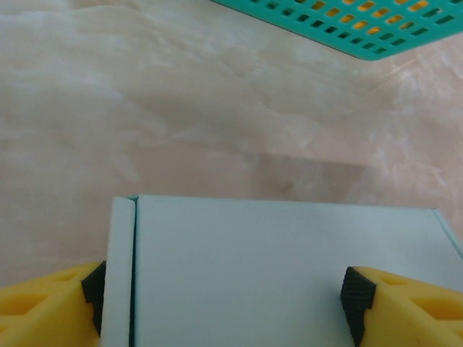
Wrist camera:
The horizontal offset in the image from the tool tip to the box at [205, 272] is 7 mm to the left.
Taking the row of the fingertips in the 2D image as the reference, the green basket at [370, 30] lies above it.
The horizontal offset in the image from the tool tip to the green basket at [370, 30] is 87 mm to the right.
